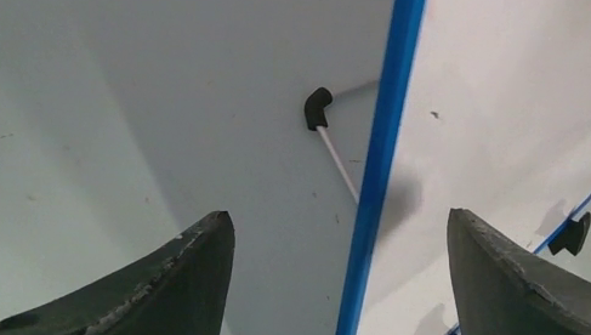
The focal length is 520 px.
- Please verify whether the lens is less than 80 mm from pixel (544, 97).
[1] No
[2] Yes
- 1
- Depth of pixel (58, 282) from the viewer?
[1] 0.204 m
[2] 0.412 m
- 1
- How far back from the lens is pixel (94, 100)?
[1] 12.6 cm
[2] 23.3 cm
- 2
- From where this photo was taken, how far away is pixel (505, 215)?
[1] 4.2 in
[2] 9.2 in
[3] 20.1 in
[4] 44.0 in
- 2
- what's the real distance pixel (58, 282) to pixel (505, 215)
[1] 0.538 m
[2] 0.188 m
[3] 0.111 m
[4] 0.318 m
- 2
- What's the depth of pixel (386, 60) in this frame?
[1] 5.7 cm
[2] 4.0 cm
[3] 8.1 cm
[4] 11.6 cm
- 4
